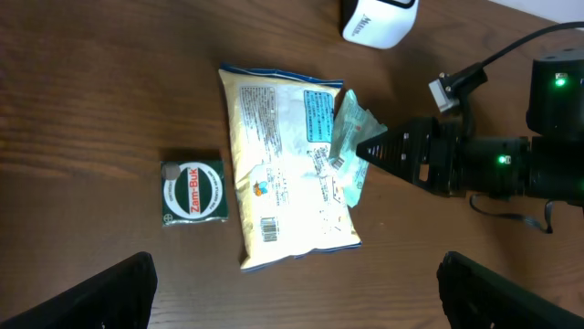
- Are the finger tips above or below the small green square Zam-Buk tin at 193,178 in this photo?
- below
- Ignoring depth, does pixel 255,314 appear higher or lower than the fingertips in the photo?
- lower
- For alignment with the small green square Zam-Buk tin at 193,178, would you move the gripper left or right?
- left
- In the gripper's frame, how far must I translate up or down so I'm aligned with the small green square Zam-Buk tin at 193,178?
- 69mm down
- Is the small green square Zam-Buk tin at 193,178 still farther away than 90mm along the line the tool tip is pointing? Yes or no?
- yes
